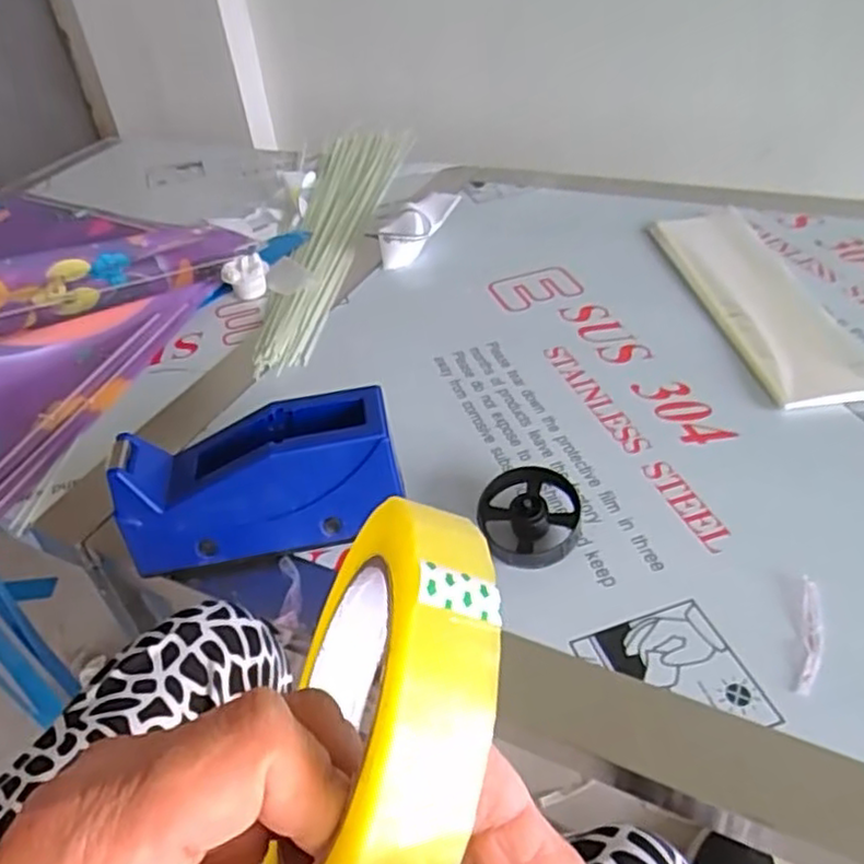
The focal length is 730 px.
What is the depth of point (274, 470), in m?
0.50
